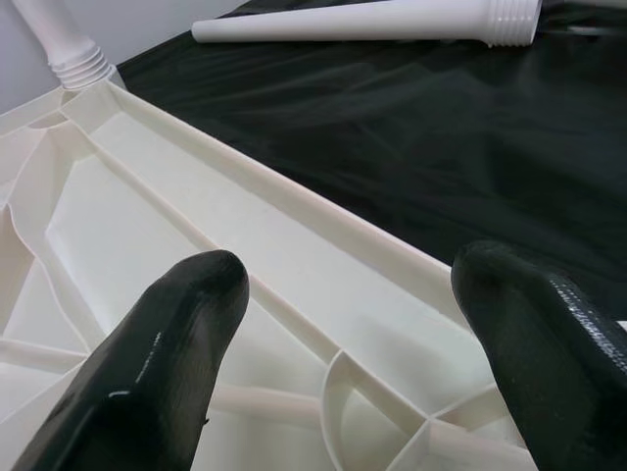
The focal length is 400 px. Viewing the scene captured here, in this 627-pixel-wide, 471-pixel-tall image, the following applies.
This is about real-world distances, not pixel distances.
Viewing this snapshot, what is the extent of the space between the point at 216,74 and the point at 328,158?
24.7cm

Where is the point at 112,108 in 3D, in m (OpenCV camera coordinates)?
(-0.190, -0.120, 0.369)

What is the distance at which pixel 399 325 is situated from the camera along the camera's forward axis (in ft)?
0.513

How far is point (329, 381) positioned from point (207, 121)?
279 millimetres

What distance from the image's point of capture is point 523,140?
9.81 inches

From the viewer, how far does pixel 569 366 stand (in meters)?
0.061

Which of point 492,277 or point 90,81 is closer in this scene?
point 492,277

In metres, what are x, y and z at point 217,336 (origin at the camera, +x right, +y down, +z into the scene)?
(-0.020, 0.021, 0.082)

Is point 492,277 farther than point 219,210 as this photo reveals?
No

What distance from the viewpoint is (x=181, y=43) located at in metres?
0.538

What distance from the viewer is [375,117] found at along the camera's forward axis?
0.306 metres

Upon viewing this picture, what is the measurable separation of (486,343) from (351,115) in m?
0.257

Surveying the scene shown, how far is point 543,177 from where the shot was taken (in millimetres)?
223

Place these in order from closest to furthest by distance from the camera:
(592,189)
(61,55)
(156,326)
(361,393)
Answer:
(156,326)
(361,393)
(592,189)
(61,55)

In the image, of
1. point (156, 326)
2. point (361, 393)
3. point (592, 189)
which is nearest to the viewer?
point (156, 326)

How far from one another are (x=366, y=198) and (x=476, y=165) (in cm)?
7.1

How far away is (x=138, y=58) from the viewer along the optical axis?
0.511m

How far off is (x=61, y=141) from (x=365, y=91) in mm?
260

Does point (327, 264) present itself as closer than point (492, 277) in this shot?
No

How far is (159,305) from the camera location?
0.069 m

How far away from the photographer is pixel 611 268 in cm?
17.4

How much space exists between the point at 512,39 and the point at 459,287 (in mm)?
315

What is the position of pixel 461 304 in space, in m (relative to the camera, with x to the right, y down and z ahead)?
(0.036, 0.017, 0.097)
